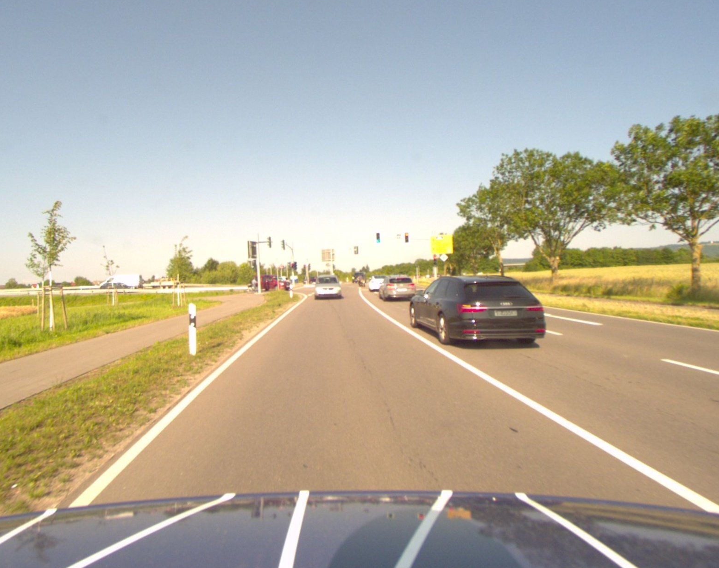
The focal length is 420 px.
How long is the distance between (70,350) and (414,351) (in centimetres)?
965

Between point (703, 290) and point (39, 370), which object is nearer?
point (39, 370)

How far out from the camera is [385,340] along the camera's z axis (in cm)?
1052

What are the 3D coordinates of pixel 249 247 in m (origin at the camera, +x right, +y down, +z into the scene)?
(-11.36, -3.59, 40.89)

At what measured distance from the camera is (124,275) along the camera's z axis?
5721cm

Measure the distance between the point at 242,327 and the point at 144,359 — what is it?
486 centimetres

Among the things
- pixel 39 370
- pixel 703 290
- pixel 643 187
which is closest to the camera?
pixel 39 370

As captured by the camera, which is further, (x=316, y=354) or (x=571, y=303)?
(x=571, y=303)

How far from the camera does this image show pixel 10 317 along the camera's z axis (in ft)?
83.6

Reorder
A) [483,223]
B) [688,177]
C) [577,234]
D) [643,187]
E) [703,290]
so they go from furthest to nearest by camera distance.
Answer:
1. [483,223]
2. [577,234]
3. [643,187]
4. [703,290]
5. [688,177]

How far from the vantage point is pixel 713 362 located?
8.21 meters

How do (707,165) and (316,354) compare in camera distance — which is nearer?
(316,354)

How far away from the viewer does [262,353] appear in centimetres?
890

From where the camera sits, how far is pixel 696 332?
12.1 m

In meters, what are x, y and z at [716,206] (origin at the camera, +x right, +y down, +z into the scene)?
(18.78, -4.20, 25.51)

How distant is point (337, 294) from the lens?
27.9 m

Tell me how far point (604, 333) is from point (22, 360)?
1485 cm

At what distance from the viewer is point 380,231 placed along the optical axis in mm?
47367

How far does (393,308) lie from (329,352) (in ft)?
35.6

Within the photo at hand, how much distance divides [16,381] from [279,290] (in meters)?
32.2

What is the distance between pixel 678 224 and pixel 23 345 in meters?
32.6

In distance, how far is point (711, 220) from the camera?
24176 mm

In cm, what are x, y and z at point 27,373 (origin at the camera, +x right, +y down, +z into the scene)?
(-711, 191, 809)
